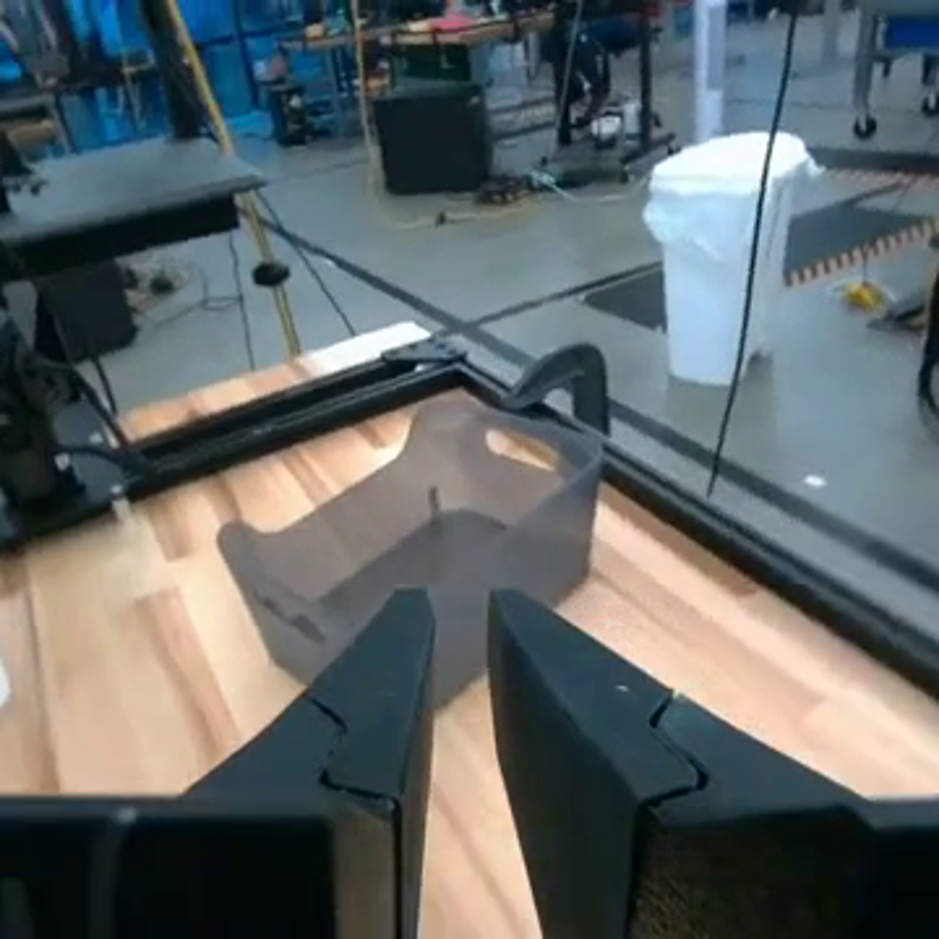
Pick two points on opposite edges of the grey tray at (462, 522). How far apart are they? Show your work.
Physical span ≈ 21.6 cm
Opposite edges: (269, 653), (601, 451)
Span in pixels = √((601 − 269)² + (653 − 451)²) = 389 px
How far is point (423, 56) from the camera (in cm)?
481.6
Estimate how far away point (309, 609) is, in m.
0.429
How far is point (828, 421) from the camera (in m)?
2.140
